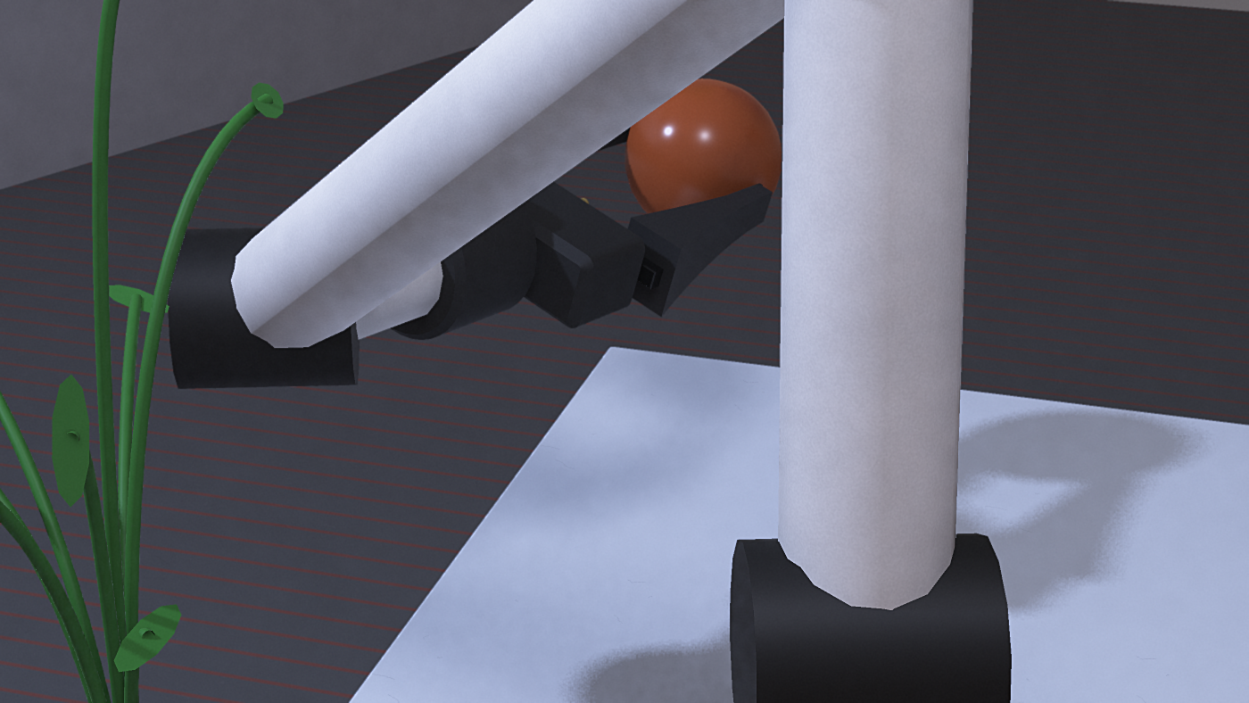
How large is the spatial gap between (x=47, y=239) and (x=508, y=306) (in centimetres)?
254.5

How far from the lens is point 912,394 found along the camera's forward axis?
1.831 ft

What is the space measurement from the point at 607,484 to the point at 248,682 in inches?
47.73

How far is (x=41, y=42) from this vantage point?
350.2 cm

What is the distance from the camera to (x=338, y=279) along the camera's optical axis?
758 mm

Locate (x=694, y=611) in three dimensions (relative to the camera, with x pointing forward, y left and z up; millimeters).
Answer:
(983, -31, -114)

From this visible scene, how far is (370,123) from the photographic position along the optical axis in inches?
150.79

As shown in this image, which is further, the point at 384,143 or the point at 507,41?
the point at 384,143

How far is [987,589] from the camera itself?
0.575m

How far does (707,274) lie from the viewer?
10.542 ft

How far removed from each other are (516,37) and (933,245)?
0.156 meters

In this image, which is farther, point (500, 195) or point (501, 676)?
point (501, 676)

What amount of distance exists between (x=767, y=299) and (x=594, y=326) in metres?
0.259

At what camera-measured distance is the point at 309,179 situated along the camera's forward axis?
3568mm

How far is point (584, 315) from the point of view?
2.969 ft

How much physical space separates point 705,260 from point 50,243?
2504 mm

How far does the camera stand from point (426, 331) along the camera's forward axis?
88.9cm

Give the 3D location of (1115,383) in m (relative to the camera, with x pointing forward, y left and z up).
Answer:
(2.882, -0.629, -0.041)

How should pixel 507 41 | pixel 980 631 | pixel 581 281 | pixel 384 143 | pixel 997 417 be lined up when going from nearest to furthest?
pixel 980 631 → pixel 507 41 → pixel 384 143 → pixel 581 281 → pixel 997 417

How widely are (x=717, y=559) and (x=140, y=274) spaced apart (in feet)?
7.550

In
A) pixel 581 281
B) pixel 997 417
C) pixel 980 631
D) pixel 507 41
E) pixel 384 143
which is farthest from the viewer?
pixel 997 417

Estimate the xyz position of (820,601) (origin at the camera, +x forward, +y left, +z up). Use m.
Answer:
(0.571, -0.050, -0.063)
